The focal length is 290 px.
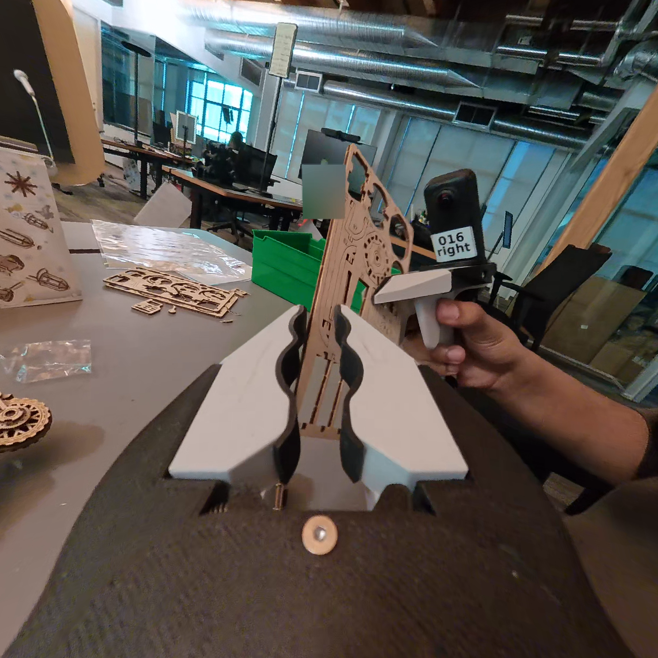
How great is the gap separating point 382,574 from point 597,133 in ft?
18.01

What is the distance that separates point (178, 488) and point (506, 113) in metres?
6.86

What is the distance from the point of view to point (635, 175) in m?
2.00

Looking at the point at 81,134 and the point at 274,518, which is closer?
the point at 274,518

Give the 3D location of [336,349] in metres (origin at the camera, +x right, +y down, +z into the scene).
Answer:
(0.003, 0.012, 0.158)

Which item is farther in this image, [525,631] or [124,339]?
[124,339]

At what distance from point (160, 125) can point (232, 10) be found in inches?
90.04

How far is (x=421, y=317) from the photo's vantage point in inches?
8.45

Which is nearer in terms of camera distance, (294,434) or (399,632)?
(399,632)

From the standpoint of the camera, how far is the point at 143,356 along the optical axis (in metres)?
0.31

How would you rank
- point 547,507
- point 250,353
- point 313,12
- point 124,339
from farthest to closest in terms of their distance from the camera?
point 313,12 > point 124,339 > point 250,353 > point 547,507

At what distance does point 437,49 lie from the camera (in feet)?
12.62

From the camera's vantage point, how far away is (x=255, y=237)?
1.834 feet

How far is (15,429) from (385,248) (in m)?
0.26

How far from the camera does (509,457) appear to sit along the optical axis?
0.07 m

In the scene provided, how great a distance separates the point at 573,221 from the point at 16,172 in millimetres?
2933

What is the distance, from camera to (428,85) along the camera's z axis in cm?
456.7

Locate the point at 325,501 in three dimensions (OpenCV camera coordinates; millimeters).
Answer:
(-4, 137, 229)

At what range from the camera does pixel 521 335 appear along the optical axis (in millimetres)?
1758

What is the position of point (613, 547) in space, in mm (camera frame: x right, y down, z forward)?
(194, 150, 202)

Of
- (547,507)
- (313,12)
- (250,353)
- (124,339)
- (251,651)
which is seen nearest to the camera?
(251,651)

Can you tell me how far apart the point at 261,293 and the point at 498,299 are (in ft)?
13.36

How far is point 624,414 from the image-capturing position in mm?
310
